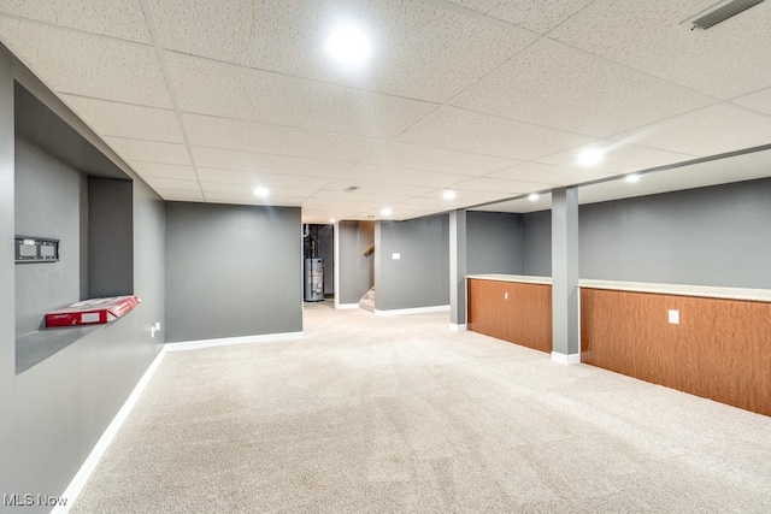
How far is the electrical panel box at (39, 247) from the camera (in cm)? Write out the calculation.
Opposite edges: (14, 249), (59, 249)
Actual size ≈ 26.8 cm
Size in the image = 59 - 14 = 45 px
Focal length ≈ 370 px
Distance = focal length * actual size / size in the image = 370 * 26.8 / 45 = 220.4 cm
